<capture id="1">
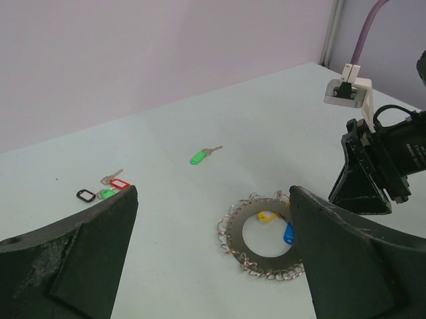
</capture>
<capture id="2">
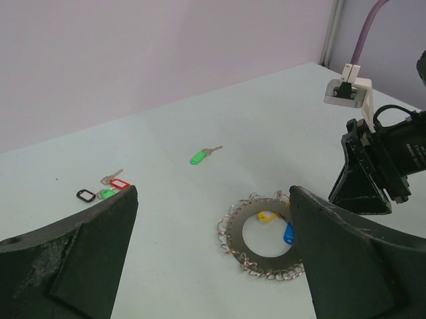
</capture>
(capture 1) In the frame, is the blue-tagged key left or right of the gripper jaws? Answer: right
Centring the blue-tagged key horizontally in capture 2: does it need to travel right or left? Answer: left
